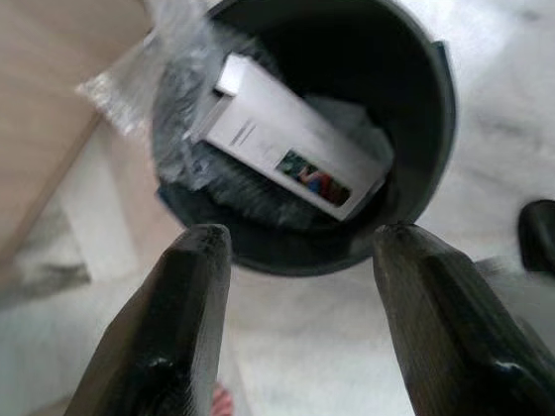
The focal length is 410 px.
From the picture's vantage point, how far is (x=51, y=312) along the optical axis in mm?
802

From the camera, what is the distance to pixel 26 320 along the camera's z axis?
81.8 cm

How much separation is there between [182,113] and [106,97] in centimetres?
7.5

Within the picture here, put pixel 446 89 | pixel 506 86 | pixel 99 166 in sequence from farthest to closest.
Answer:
pixel 99 166 → pixel 506 86 → pixel 446 89

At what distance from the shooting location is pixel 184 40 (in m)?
0.373

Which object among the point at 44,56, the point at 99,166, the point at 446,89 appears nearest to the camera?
the point at 446,89

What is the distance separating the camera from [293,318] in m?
0.655

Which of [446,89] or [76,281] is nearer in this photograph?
[446,89]

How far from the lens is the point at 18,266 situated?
813 mm

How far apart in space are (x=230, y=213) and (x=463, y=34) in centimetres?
45.4

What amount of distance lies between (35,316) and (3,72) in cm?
54.0

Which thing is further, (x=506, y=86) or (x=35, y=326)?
(x=35, y=326)

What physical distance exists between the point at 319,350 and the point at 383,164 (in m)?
0.309

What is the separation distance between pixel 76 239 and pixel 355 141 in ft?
1.825

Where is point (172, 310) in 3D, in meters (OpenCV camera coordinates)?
(-0.016, 0.016, 0.062)

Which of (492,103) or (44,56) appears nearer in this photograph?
(44,56)

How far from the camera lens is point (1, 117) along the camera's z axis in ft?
1.658

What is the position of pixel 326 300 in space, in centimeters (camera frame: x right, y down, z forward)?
(7.8, 14.9, 64.2)

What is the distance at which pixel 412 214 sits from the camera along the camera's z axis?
35.3 centimetres

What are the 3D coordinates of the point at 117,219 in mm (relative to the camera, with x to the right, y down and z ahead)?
(-298, 22, 747)

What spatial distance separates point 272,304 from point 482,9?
0.564 m

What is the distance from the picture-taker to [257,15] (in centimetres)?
41.9

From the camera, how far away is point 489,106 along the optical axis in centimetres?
60.1
